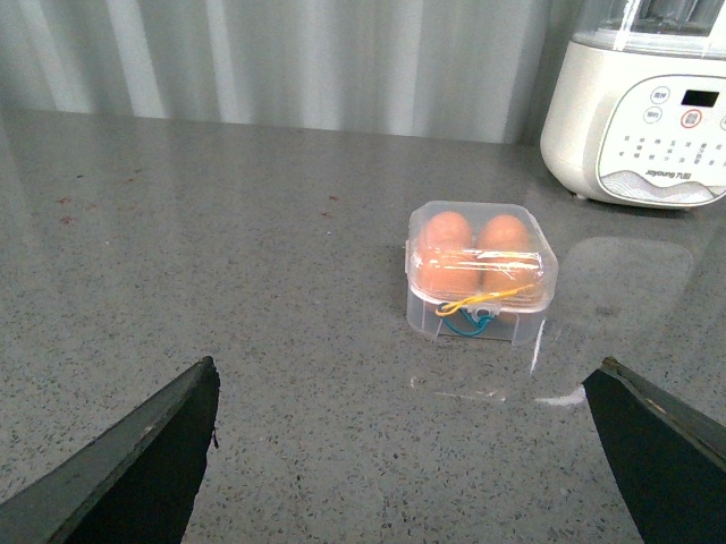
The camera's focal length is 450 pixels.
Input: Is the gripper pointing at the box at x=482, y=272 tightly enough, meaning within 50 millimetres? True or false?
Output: false
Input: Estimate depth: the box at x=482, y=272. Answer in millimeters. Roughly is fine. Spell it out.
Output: two hundred ninety-six millimetres
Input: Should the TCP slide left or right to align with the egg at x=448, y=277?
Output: right
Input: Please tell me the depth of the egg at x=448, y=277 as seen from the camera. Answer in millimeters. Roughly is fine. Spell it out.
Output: two hundred ninety-seven millimetres
